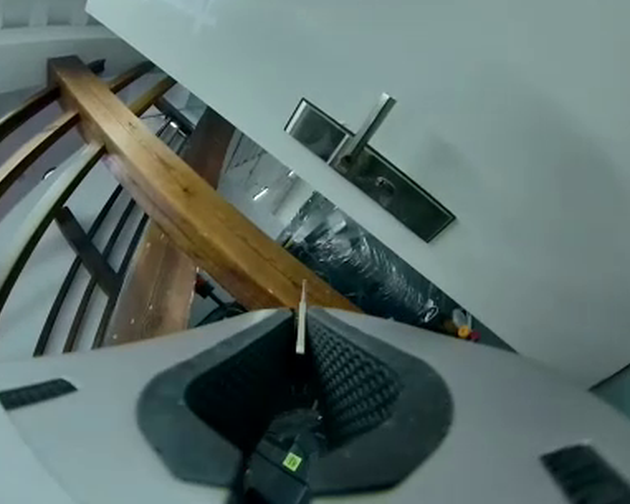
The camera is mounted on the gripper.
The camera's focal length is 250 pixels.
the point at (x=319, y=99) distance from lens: 38 centimetres
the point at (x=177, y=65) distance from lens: 42 centimetres
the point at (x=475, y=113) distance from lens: 31 centimetres
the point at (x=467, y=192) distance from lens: 39 centimetres
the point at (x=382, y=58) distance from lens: 31 centimetres
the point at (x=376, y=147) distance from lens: 40 centimetres
